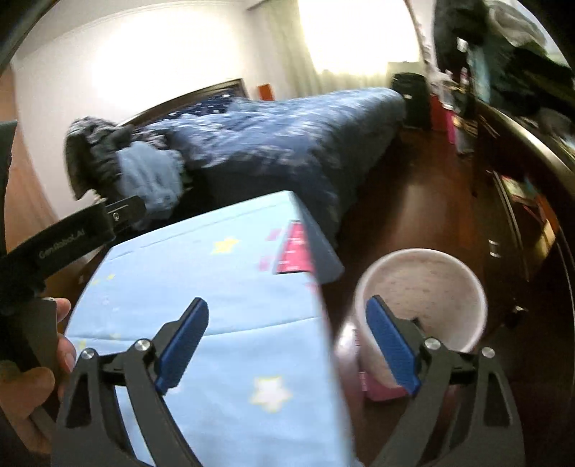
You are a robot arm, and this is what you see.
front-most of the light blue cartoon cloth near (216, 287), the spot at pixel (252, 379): the spot at pixel (252, 379)
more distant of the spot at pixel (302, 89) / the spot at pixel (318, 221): the spot at pixel (302, 89)
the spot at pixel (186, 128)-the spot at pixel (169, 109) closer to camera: the spot at pixel (186, 128)
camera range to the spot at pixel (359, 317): 28.6 centimetres
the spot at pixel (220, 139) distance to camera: 85.7 centimetres
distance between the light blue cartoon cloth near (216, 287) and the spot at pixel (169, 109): 247.7 centimetres
